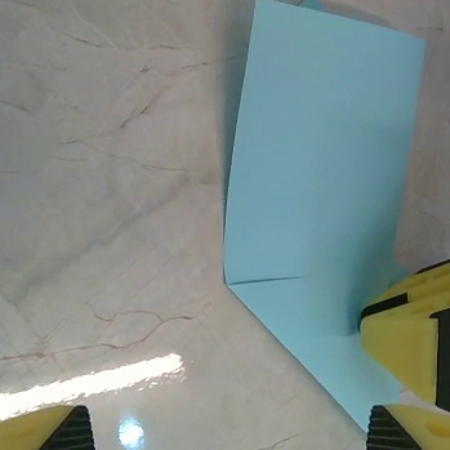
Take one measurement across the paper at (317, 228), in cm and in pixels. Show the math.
Physical span ≈ 14.4 cm
Opposite edges: (307, 369), (333, 16)
Span in pixels = √((333 - 307)² + (369 - 16)²) = 354 px
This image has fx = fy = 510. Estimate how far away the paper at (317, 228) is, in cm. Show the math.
Distance from the camera = focal length × physical span / span in pixels = 510 × 14.4 / 354 = 20.7 cm
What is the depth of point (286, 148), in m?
0.193
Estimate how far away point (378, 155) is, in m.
0.228
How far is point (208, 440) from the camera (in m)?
0.185
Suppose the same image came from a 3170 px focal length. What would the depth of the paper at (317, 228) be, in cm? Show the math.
Distance from the camera = focal length × physical span / span in pixels = 3170 × 14.4 / 354 = 128.9 cm
